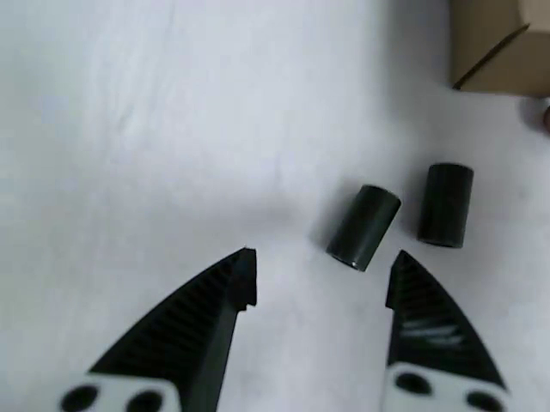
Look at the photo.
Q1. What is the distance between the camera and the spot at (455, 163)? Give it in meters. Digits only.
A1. 0.169

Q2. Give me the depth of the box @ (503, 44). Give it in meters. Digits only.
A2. 0.142

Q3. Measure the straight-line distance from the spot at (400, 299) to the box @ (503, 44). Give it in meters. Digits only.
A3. 0.107

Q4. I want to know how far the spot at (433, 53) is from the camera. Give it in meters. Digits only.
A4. 0.174

